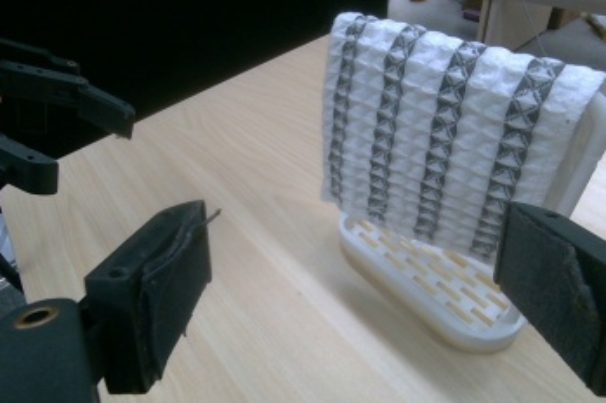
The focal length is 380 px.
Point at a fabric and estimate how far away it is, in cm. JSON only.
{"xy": [452, 112], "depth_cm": 18.3}
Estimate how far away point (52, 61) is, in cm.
26.3
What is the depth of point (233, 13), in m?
1.25
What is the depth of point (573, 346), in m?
0.07
